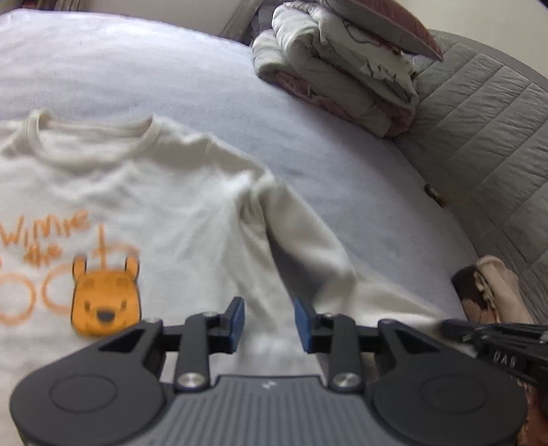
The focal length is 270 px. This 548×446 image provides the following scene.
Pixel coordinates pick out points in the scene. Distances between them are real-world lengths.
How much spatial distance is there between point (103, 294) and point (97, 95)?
12.25 inches

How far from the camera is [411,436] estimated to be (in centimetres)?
3.5

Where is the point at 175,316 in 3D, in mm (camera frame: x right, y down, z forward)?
(-61, 57, 148)

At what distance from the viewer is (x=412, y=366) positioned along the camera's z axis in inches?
2.31

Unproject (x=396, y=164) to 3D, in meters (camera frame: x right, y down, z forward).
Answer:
(0.356, -0.174, 0.701)

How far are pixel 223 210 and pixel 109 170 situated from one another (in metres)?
0.113

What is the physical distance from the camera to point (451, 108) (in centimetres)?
73.3

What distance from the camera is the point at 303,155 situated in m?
0.414

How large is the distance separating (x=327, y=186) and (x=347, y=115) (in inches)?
20.20

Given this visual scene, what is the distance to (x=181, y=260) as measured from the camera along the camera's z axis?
0.179m

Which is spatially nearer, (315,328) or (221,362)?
(315,328)

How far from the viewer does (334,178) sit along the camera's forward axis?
409 millimetres

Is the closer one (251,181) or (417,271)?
(251,181)

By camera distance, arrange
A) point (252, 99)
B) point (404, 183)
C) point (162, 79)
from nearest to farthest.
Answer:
point (162, 79)
point (252, 99)
point (404, 183)

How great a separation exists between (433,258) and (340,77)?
0.576 meters

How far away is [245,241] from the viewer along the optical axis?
21.5 centimetres

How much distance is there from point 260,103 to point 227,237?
1.328 feet

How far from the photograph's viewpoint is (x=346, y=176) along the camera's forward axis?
0.439 meters

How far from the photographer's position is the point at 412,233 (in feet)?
1.366

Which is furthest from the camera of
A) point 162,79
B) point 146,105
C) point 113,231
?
point 162,79

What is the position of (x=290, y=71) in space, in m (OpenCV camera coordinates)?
(0.051, -0.451, 0.694)

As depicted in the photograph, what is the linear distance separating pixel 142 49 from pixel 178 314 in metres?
0.686

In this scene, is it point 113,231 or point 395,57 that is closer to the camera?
point 113,231
